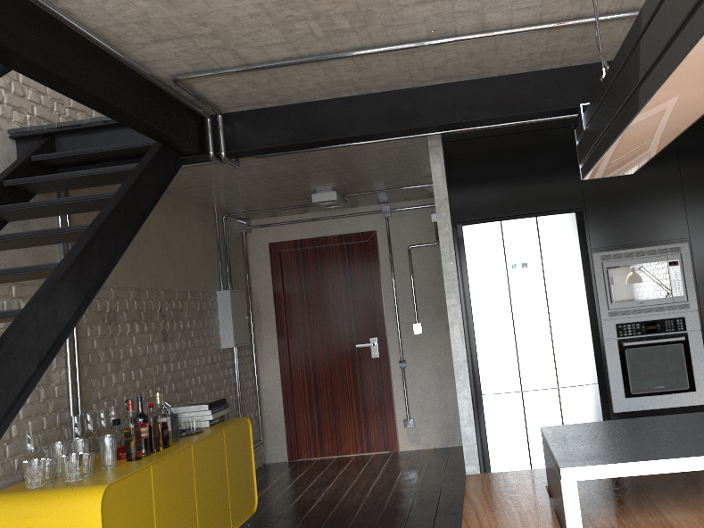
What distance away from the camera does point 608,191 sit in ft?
15.9

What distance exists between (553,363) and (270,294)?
3.97 m

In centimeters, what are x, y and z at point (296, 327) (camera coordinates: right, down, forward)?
(-56, 65, 820)

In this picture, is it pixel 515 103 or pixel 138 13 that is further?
pixel 515 103

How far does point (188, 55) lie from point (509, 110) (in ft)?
5.18

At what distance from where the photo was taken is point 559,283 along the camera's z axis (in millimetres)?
4865

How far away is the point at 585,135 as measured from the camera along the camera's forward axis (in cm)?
164

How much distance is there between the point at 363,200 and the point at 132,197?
4381 mm

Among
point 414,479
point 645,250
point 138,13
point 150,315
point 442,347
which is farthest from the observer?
point 442,347

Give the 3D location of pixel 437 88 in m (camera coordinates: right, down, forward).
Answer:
(0.43, -0.88, 3.90)

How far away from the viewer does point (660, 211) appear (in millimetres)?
4798

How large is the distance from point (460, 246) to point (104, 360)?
2.44m

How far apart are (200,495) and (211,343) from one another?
2469 millimetres

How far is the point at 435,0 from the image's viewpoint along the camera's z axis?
2.82m

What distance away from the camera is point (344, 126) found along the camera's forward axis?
3962 millimetres

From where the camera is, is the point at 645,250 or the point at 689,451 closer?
the point at 689,451

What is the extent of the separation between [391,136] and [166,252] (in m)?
2.74

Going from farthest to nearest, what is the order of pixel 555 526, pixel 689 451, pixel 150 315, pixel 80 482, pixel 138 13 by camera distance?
pixel 150 315 > pixel 80 482 > pixel 138 13 > pixel 555 526 > pixel 689 451

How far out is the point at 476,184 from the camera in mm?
4989

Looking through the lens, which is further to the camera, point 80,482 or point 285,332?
point 285,332

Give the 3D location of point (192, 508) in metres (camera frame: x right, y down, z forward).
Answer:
(-0.87, 1.33, 4.42)

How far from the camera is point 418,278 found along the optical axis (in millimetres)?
7979

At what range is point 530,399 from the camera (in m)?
4.86
